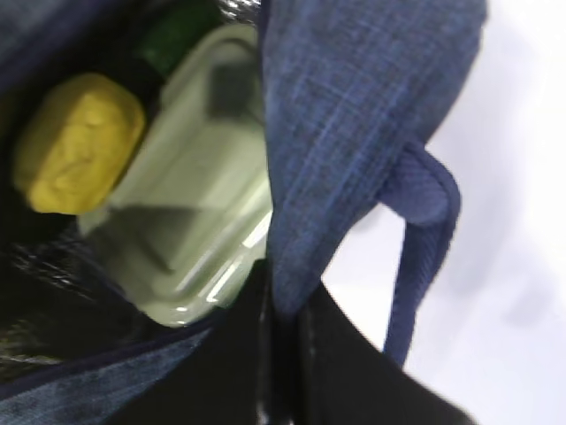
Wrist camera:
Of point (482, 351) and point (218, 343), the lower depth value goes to point (218, 343).
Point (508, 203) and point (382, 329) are 13cm apart.
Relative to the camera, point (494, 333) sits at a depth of 31cm.
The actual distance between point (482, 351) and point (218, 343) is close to 29cm.
